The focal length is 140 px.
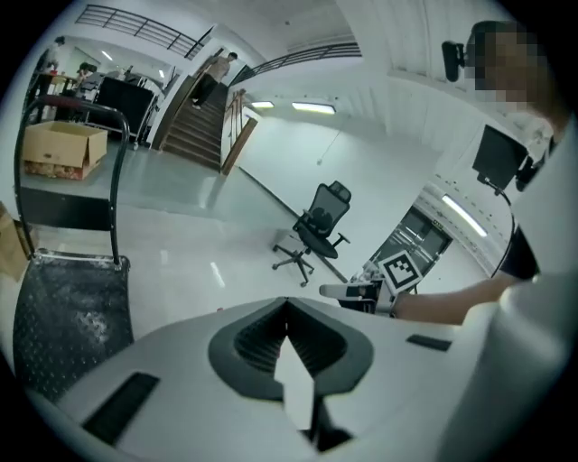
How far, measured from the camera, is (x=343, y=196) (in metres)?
1.655

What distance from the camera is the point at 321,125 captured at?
2729 millimetres

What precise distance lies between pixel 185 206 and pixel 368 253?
8.283 feet

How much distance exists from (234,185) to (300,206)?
1.416m

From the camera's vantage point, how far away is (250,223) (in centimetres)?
143.2

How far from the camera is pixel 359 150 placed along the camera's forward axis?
7.259ft

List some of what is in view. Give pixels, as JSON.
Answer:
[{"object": "cart", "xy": [72, 316]}]

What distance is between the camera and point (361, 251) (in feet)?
7.025

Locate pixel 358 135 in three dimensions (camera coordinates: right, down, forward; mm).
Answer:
(1423, -1908, 2224)

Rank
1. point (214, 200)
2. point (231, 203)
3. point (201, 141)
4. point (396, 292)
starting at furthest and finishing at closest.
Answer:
point (201, 141), point (231, 203), point (214, 200), point (396, 292)

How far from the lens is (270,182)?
355.4 centimetres

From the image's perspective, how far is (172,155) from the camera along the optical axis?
5.603 feet

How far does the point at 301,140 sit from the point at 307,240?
9.645ft

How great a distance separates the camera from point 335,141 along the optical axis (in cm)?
251.8

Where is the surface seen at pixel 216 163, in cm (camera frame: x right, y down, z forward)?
(-144.4, -138.5, 246.2)

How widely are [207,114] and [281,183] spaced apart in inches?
108.62

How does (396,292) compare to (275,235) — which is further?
(275,235)

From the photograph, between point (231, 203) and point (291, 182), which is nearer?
point (231, 203)
